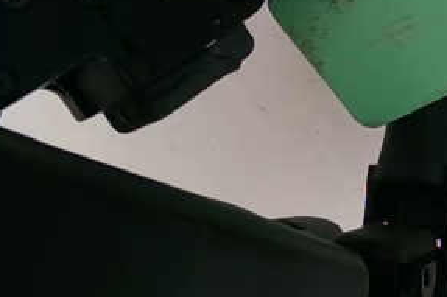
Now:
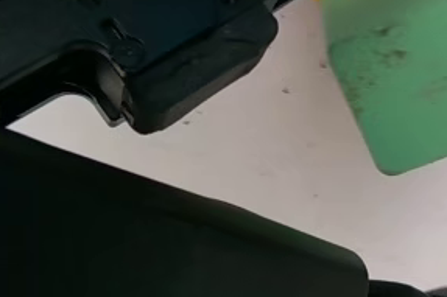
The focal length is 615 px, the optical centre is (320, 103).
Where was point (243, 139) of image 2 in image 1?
[243, 73]
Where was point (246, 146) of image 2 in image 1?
[247, 81]
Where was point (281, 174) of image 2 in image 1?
[282, 111]
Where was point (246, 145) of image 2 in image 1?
[247, 79]
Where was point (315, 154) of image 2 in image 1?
[317, 92]
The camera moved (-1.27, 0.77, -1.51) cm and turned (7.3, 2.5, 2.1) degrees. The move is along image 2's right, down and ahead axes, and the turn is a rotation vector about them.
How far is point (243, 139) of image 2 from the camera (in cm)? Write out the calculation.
Match in image 1: (243, 73)
Lens distortion: small
With the camera's turn undone = (243, 73) rotated by (-7.3, -2.5, -2.1) degrees = (216, 155)
Parallax in x = 216 − 243 = -27 px
Pixels from centre = 216 − 320 = -104 px
Depth = (focal length × move right − pixels from centre × move ahead) / parallax = (615 × (-1.27) − (-104) × (-1.51)) / (-27) = (-781.05 − 157.04) / (-27) = -938.09 / (-27) = 34.7 cm
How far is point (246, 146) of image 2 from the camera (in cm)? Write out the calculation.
Match in image 1: (247, 81)
Lens distortion: small
With the camera's turn undone = (247, 81) rotated by (-7.3, -2.5, -2.1) degrees = (220, 163)
Parallax in x = 220 − 246 = -26 px
Pixels from centre = 220 − 320 = -100 px
Depth = (focal length × move right − pixels from centre × move ahead) / parallax = (615 × (-1.27) − (-100) × (-1.51)) / (-26) = (-781.05 − 151) / (-26) = -932.05 / (-26) = 35.8 cm
